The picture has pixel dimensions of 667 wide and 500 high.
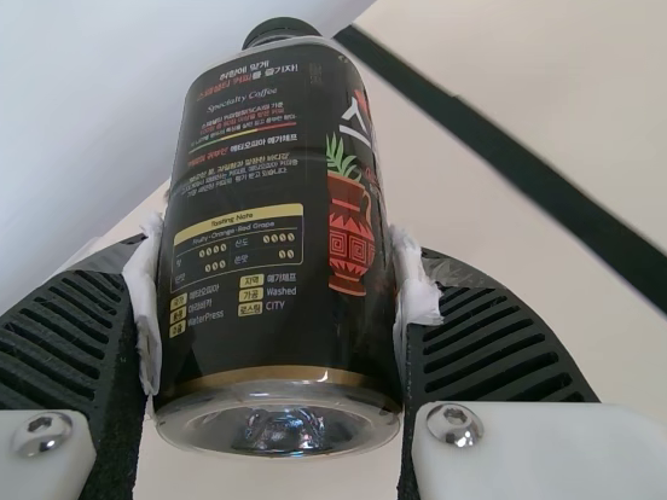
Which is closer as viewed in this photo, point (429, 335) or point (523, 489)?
point (523, 489)

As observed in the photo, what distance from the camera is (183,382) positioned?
3.48 inches

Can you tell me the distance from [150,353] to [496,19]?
0.930 ft

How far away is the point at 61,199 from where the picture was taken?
1.199ft

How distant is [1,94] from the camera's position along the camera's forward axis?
0.987 feet

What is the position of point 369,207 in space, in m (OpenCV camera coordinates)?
(0.008, -0.009, 0.106)

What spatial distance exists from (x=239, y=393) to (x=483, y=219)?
0.181m

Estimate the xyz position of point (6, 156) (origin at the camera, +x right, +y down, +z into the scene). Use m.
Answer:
(-0.233, -0.067, 0.326)

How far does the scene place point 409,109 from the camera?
28.3 cm

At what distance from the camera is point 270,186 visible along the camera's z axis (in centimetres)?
9.9

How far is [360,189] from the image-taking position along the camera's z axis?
10.6 centimetres

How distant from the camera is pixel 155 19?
318mm

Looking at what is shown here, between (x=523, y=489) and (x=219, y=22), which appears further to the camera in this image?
(x=219, y=22)

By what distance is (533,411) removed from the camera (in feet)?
0.217

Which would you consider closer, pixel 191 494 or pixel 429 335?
pixel 429 335

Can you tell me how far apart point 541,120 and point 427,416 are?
221mm

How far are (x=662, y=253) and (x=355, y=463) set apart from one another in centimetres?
15.7

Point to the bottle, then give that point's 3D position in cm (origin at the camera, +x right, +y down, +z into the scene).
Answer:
(272,196), at (-1.3, -1.1, 9.8)
